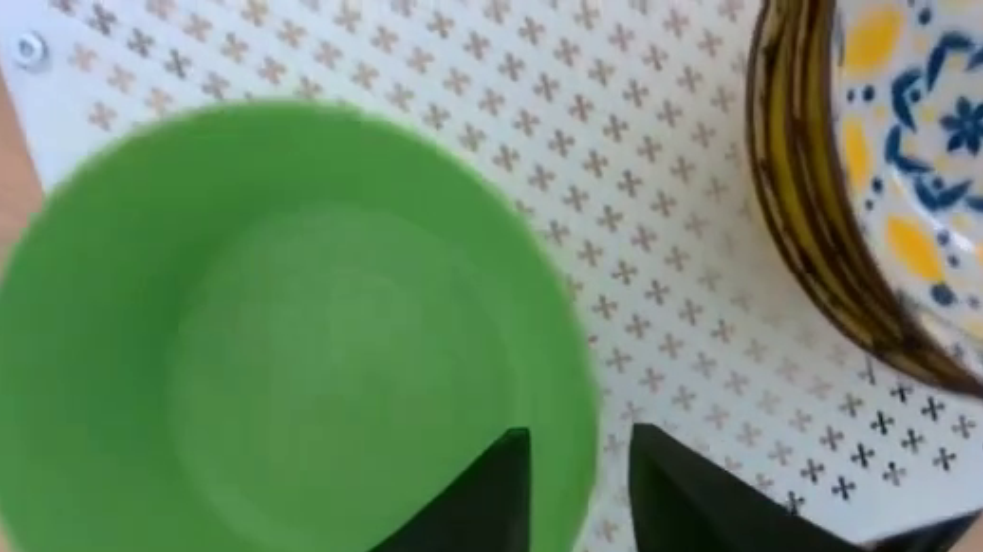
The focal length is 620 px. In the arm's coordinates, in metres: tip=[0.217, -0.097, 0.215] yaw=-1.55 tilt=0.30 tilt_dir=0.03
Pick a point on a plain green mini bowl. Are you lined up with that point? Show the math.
Plain green mini bowl: pixel (268, 351)
Where the gripper would land: (553, 399)
Error right in the image ≈ -0.069 m
Error up in the image ≈ 0.014 m
Image right, in the arm's axes = (cos(yaw), sin(yaw)) = (cos(-1.55), sin(-1.55)) = (0.021, -1.000)
Image up, in the arm's axes = (-sin(yaw), cos(yaw)) = (1.000, 0.021)
Move = error right · image right + error up · image up = -0.069 · (0.021, -1.000) + 0.014 · (1.000, 0.021) = (0.013, 0.069) m
New position = tip + move = (0.217, -0.097) + (0.013, 0.069) = (0.230, -0.028) m
Length of the move = √(0.013² + 0.069²) = 0.070 m
Lined up (within 0.02 m)? 0.070 ≥ 0.02, so no
